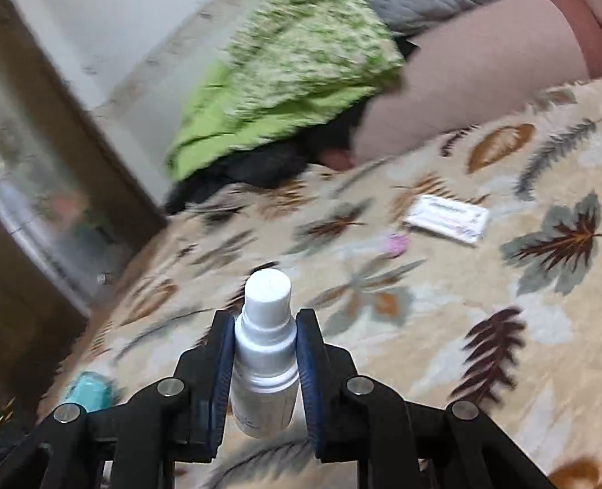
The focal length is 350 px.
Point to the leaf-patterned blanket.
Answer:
(575, 334)

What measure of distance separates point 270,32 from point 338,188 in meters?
0.50

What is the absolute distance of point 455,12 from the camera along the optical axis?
0.60m

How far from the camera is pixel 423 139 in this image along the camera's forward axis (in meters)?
0.69

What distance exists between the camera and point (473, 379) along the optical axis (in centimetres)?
25.6

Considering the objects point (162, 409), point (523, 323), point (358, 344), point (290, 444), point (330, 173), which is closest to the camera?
point (162, 409)

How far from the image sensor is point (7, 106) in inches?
34.88

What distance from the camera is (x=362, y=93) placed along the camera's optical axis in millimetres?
694

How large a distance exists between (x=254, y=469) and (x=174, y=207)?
82.9 cm

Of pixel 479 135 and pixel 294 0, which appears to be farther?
pixel 294 0

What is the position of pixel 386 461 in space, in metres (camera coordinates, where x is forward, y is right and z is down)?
(0.058, 0.018, 0.044)

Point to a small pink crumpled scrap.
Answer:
(396, 243)

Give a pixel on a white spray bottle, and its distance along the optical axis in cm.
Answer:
(264, 356), 10.9 cm

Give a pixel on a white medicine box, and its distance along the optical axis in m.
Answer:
(446, 216), 0.424 m

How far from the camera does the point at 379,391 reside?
0.08 m

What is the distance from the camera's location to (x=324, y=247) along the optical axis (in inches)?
21.68

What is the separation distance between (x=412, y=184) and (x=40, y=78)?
1466mm

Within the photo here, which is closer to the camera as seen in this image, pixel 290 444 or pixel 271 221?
pixel 290 444

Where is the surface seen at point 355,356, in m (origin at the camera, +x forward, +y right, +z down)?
(0.351, 0.059, 0.119)

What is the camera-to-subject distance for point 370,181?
0.66 m

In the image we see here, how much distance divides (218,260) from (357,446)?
66.7cm
